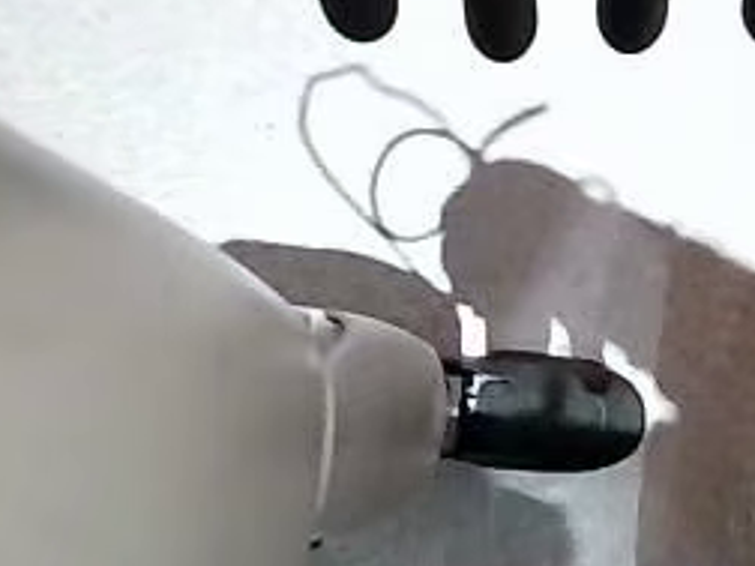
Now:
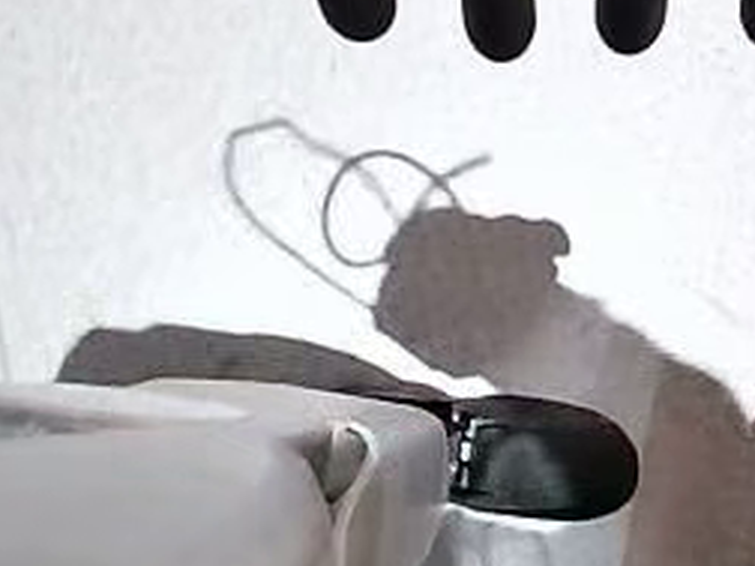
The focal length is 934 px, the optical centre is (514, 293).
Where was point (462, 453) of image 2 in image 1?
[467, 406]
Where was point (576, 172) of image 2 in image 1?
[558, 121]
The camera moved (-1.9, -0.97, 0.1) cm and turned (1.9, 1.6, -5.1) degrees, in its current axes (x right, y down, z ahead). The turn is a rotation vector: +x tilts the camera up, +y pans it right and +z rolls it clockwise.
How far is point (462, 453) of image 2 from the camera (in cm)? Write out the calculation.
Match in image 1: (467, 406)
Lens distortion: small
Corrected for the turn = (467, 406) rotated by (-1.9, -1.6, 5.1) degrees = (429, 432)
Disparity in x = 429 - 462 = -33 px
Pixels from centre = 429 - 514 = -85 px
Depth = (focal length * move right - pixels from centre * move ahead) / disparity = (934 * (-1.9) - (-85) * 0.1) / (-33) = (-1774.6 - (-8.5)) / (-33) = -1766.1 / (-33) = 53.5 cm
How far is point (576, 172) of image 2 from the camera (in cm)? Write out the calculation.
Match in image 1: (558, 121)
Lens distortion: small
Corrected for the turn = (558, 121) rotated by (-1.9, -1.6, 5.1) degrees = (545, 156)
Disparity in x = 545 - 576 = -31 px
Pixels from centre = 545 - 514 = 31 px
Depth = (focal length * move right - pixels from centre * move ahead) / disparity = (934 * (-1.9) - 31 * 0.1) / (-31) = (-1774.6 - 3.1) / (-31) = -1777.7 / (-31) = 57.3 cm
